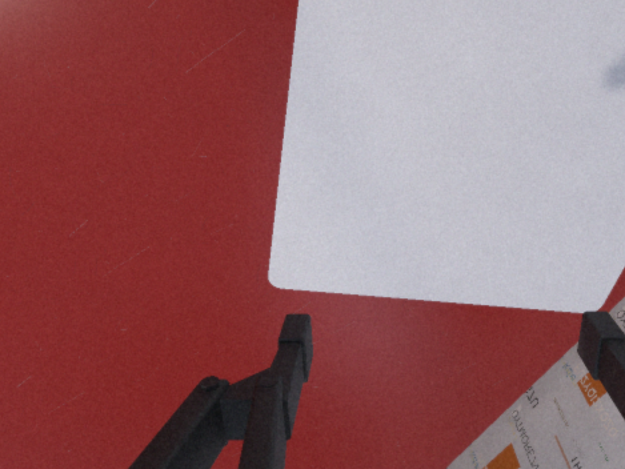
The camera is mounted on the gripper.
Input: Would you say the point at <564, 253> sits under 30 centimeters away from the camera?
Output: No.
